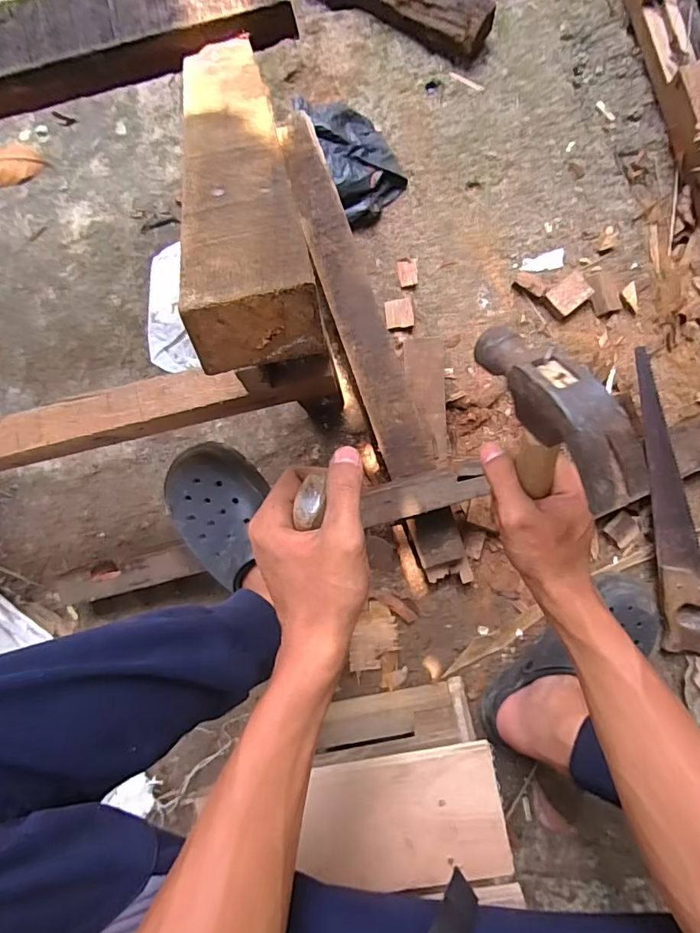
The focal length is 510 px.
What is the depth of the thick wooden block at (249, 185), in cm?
31.6
